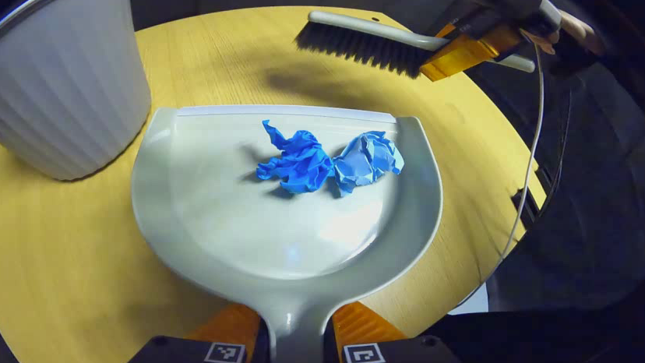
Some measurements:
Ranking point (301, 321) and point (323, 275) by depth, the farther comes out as point (323, 275).
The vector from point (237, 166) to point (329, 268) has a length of 0.09 m.
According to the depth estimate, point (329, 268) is 0.14 m from the camera.
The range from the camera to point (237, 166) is 0.15 m.
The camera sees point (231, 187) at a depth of 0.15 m.
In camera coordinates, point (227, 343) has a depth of 0.07 m.
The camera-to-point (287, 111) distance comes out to 0.16 m.
